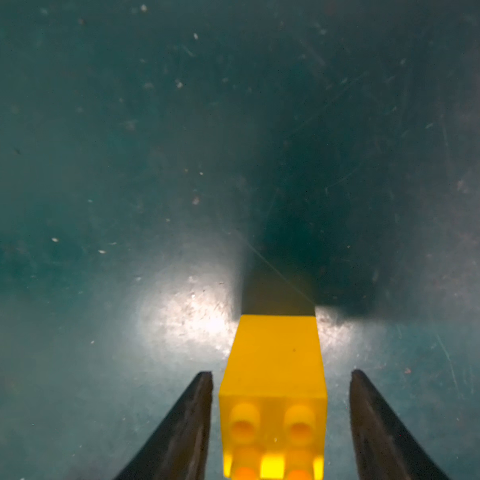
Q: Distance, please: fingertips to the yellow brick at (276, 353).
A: 0.6in.
